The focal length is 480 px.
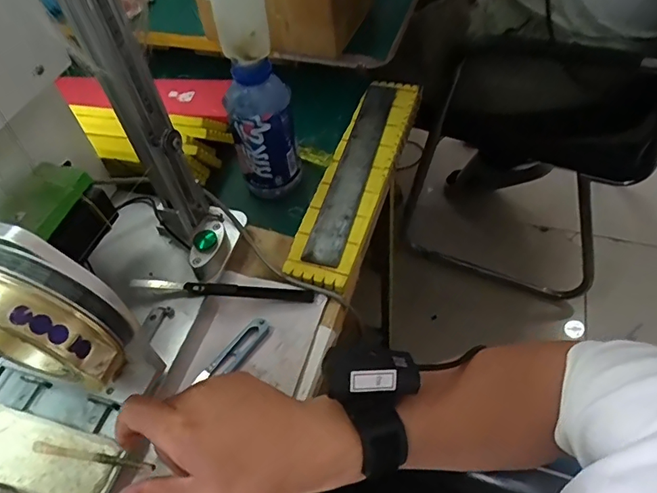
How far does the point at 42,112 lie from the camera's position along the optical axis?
0.448 metres

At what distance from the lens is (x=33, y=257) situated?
0.940 feet

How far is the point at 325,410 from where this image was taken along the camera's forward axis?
357 millimetres

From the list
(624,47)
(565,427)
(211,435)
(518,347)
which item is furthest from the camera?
(624,47)

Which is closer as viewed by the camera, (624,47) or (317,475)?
(317,475)

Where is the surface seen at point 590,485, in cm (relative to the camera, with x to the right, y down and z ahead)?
(15.7, 14.3, 29.0)

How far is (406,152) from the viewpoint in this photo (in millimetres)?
1399

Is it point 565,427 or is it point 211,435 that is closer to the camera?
point 211,435

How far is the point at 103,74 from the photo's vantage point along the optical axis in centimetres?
37.6

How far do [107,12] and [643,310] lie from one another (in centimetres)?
155.9

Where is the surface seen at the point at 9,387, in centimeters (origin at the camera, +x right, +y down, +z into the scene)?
(-28.0, 12.3, 42.5)

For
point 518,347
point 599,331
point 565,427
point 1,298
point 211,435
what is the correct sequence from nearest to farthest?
point 1,298 < point 211,435 < point 565,427 < point 518,347 < point 599,331

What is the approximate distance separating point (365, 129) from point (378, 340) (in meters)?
0.557

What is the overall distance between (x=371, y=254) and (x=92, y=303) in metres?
0.911

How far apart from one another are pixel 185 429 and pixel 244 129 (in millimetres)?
299

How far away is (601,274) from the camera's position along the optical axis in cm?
137.4

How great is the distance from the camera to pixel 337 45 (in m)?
0.584

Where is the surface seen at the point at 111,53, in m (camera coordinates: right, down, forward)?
(-0.165, -0.147, 0.369)

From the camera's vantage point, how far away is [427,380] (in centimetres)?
37.4

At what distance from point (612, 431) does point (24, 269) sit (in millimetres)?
386

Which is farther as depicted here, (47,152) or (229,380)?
(47,152)

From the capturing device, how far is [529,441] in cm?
39.1

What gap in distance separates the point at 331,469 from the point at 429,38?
774mm
